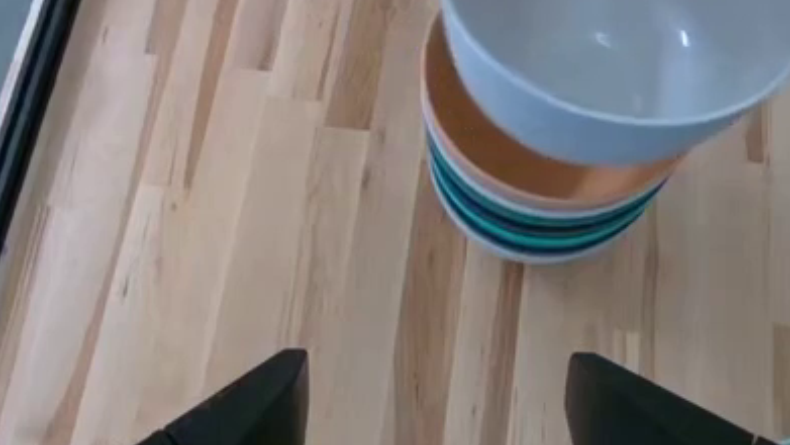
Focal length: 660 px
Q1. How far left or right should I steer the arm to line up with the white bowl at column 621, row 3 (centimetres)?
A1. 10.3 to the right

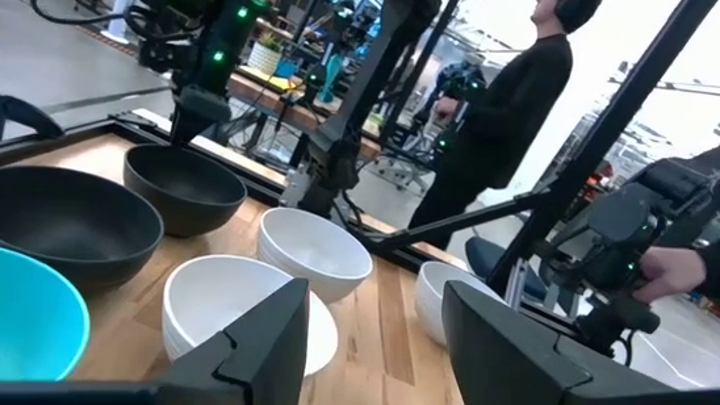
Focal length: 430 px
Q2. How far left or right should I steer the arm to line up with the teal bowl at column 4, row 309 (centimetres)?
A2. 24.7 to the left

